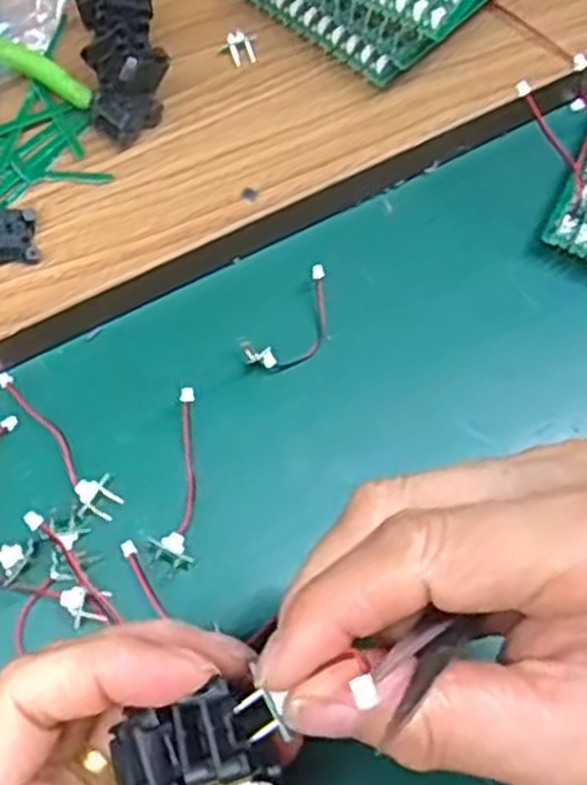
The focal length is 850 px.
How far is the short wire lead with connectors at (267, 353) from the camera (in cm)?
32.2
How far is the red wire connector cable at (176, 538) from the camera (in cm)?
29.4
